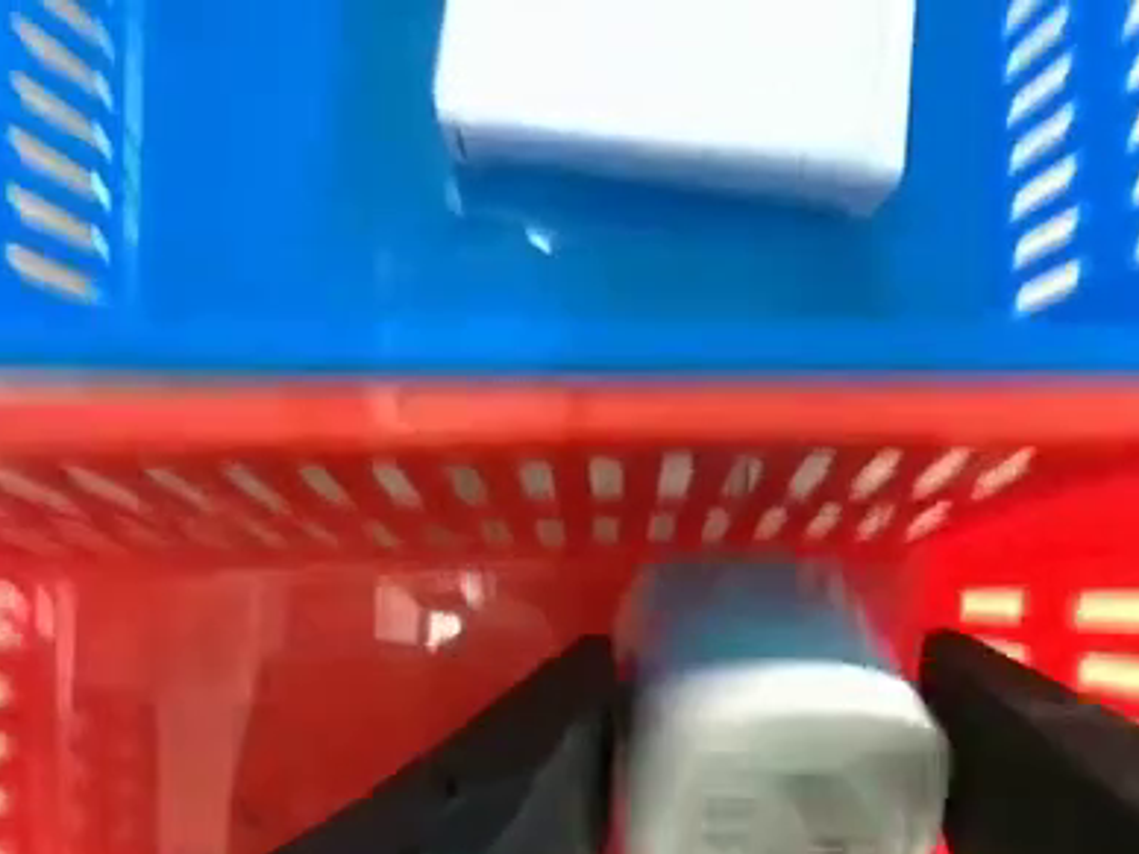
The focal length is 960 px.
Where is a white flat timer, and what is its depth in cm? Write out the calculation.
Pixel: (676, 104)
Endpoints: (438, 107), (905, 107)
Size in the image = 905 − 438 = 467 px
Actual size ≈ 6.3 cm
Distance from the camera = focal length × actual size / size in the image = 960 × 6.3 / 467 = 13.0 cm
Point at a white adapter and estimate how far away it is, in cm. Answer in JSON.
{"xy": [776, 776], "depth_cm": 8.4}
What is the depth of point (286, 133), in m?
0.137
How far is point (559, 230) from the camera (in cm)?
13.9
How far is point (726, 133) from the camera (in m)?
0.127
